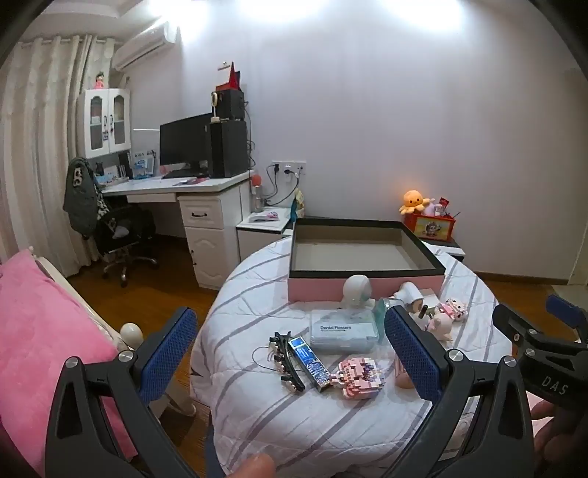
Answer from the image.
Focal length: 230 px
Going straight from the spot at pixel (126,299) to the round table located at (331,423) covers 171.4cm.
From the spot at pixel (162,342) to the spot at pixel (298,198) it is 142.2cm.
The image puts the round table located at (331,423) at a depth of 17.5cm.
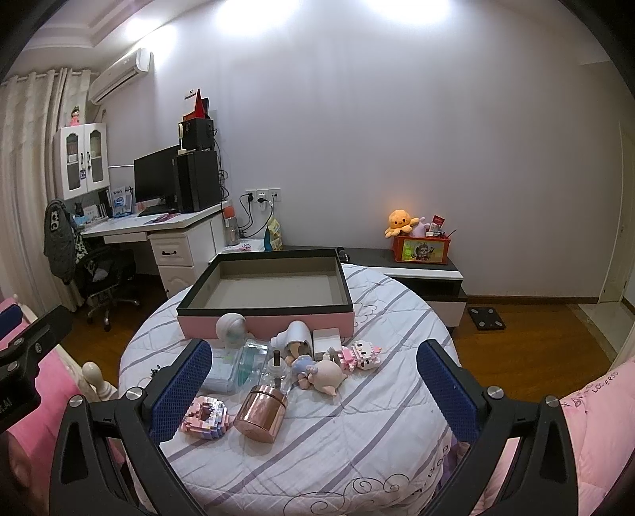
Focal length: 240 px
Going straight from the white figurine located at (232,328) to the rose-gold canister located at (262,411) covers 13.2cm.
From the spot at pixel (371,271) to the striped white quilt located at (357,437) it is 40.6cm.
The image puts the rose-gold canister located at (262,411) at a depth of 21.4cm.
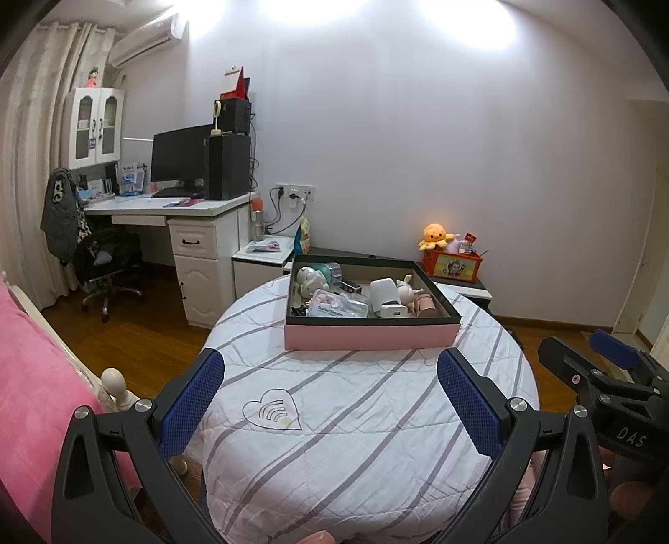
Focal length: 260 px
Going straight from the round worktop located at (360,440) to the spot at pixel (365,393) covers 7.1cm.
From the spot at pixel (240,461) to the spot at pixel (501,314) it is 204.3cm.
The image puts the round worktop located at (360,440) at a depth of 23.9cm.
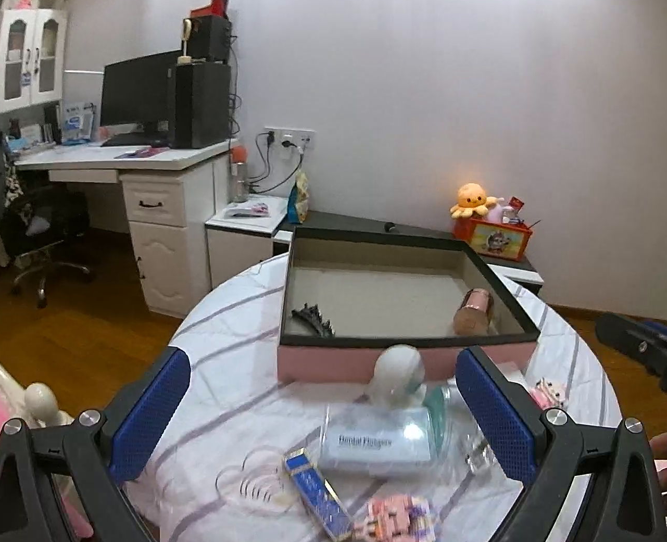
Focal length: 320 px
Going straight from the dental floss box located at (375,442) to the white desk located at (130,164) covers 123.0cm.
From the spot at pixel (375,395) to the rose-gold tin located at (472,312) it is 17.9cm.
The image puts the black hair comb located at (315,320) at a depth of 36.0cm.
